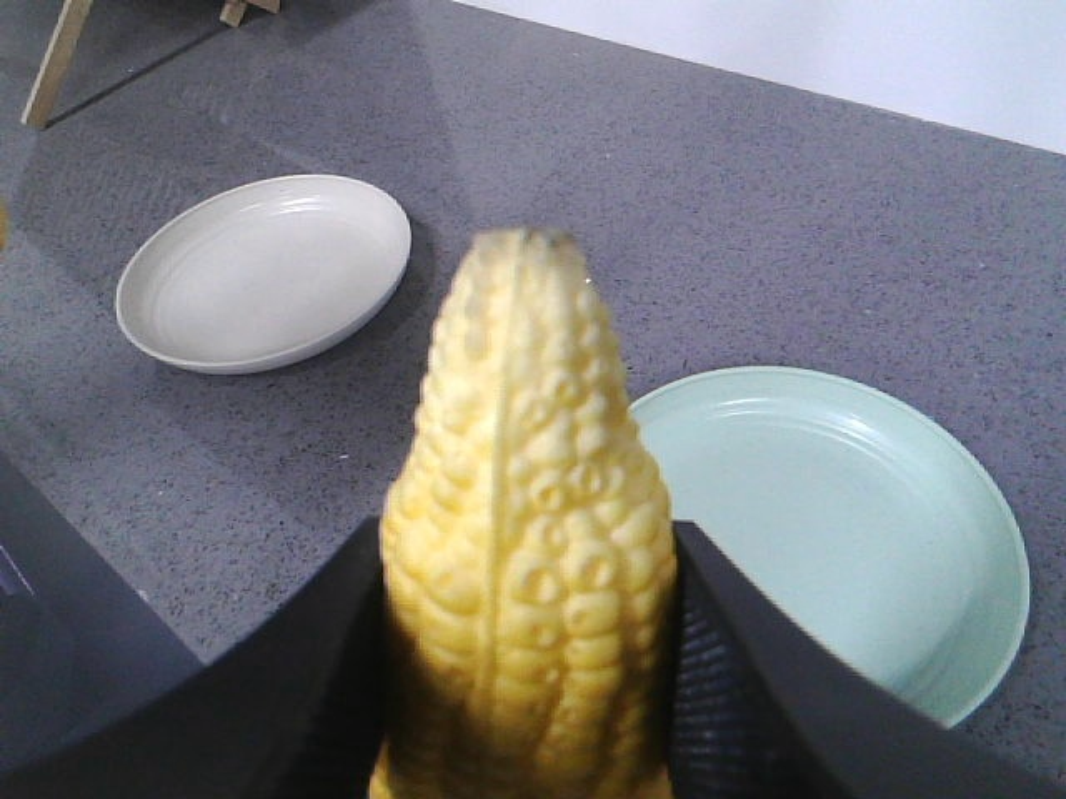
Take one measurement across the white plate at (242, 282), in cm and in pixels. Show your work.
Physical size ≈ 20.6 cm
Edge pixels: (119, 323), (408, 227)
Size in the image = √((408 - 119)² + (323 - 227)²) = 305 px
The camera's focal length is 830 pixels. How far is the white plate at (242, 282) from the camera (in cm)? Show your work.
Distance = focal length · physical size / size in the image = 830 · 20.6 / 305 = 56.1 cm
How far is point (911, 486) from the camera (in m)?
0.407
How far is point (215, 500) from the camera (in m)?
0.487
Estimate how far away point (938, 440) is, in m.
0.418
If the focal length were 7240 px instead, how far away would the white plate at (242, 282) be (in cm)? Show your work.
Distance = focal length · physical size / size in the image = 7240 · 20.6 / 305 = 489.0 cm
